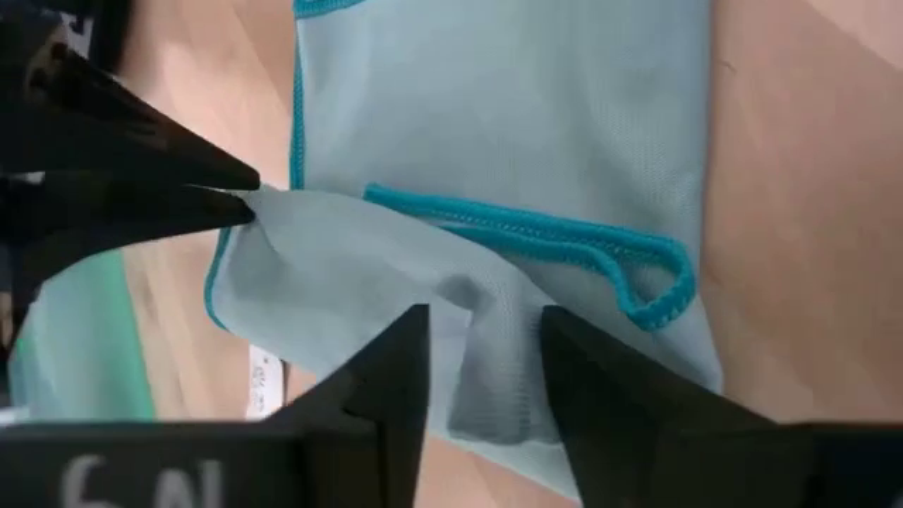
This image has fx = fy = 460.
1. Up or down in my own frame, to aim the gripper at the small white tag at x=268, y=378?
Down
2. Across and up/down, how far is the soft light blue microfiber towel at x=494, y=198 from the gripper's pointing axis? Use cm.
Right: 0.2 cm / up: 2.4 cm
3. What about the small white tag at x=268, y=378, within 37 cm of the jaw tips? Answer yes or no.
Yes
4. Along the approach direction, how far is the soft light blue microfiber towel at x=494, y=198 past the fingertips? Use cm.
3.6 cm
